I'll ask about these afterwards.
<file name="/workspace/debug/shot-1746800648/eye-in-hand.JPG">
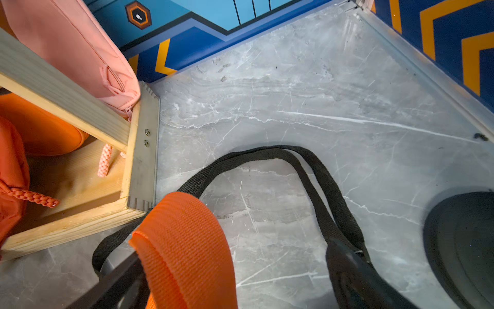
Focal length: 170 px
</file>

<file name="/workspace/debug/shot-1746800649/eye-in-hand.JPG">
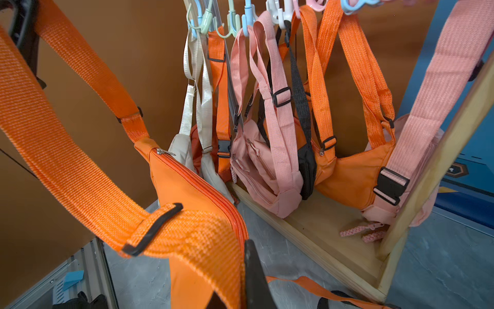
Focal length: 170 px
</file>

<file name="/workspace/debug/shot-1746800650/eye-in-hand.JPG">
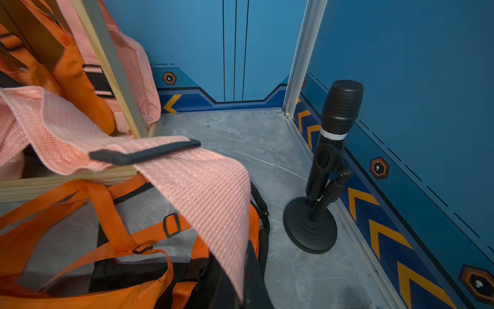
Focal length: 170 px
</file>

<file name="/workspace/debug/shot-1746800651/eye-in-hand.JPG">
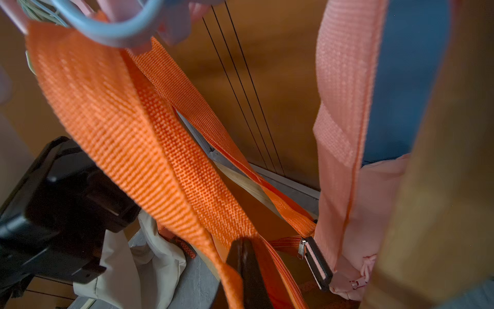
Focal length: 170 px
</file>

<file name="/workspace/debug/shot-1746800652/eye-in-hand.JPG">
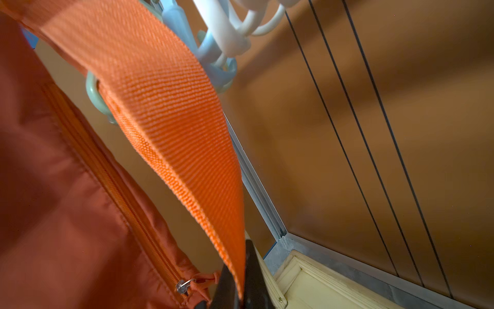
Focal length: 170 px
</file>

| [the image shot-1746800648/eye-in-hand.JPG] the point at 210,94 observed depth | 13.8 inches |
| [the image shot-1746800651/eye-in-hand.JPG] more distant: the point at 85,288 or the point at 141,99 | the point at 85,288 |
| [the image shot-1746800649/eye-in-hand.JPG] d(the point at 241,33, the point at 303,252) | 19.5 inches |
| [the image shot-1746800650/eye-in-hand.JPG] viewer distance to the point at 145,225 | 14.7 inches |
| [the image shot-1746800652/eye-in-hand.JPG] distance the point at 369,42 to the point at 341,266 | 17.7 inches |
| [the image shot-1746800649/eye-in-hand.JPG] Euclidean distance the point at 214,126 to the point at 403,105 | 18.9 inches |
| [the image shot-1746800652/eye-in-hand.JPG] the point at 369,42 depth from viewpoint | 8.3 inches |
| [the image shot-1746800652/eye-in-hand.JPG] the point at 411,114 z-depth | 8.5 inches |
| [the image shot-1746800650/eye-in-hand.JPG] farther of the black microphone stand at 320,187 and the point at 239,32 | the point at 239,32 |
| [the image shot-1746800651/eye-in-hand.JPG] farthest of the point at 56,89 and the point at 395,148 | the point at 395,148 |
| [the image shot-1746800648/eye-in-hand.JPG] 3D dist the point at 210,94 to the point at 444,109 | 13.8 inches |
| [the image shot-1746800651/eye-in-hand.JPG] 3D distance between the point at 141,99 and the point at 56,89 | 1.0 inches |
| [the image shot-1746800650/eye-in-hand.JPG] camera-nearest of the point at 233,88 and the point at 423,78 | the point at 423,78 |
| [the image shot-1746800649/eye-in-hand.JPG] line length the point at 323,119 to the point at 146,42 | 22.4 inches |
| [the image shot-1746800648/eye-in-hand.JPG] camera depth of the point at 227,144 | 11.3 inches |
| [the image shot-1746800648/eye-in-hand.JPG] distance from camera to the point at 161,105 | 14.9 inches |
